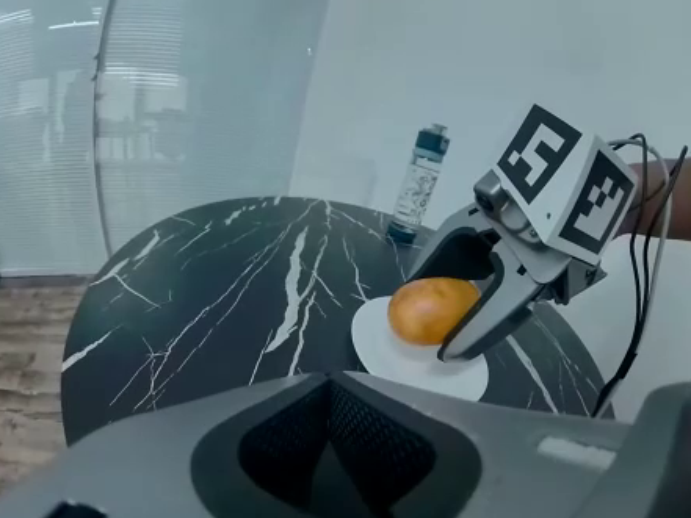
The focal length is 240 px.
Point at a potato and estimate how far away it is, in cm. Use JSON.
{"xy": [433, 312], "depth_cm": 17.5}
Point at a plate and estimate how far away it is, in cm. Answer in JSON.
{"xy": [409, 368], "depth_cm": 20.5}
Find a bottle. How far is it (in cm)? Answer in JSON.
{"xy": [420, 183], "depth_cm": 48.5}
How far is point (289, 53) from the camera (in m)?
1.042
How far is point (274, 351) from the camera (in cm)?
20.1
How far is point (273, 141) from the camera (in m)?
1.264
